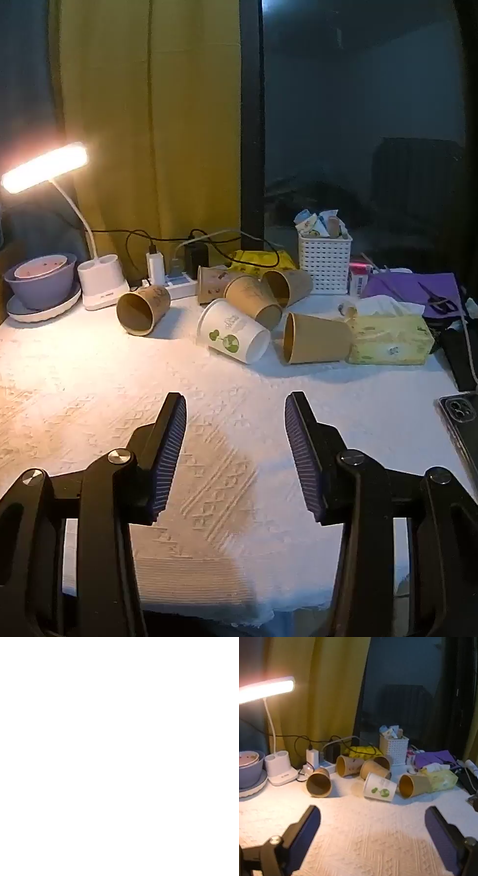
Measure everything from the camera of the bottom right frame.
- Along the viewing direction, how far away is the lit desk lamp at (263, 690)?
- Maybe 11.8 in.
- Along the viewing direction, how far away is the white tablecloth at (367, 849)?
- Maybe 10.8 in.
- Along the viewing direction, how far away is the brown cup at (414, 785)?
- Maybe 16.2 in.
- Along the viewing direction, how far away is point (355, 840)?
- Maybe 11.7 in.
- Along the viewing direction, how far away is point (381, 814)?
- Maybe 14.8 in.
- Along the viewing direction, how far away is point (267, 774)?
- Maybe 18.7 in.
